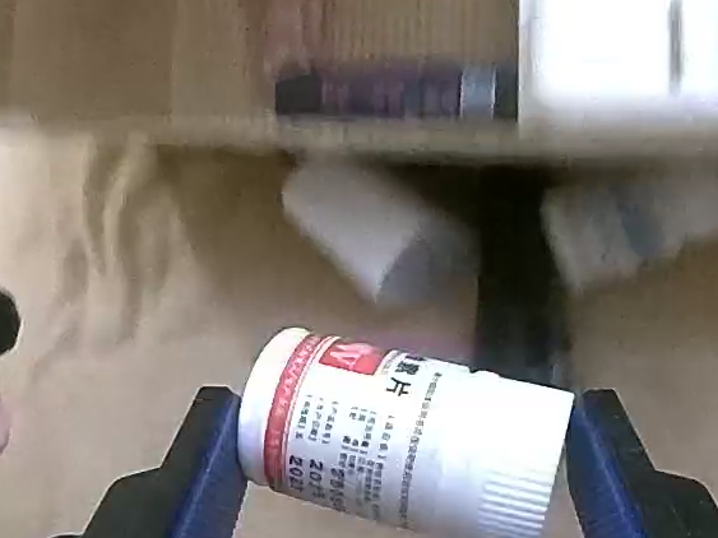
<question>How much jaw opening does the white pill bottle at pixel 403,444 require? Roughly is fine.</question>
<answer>0.03 m.</answer>
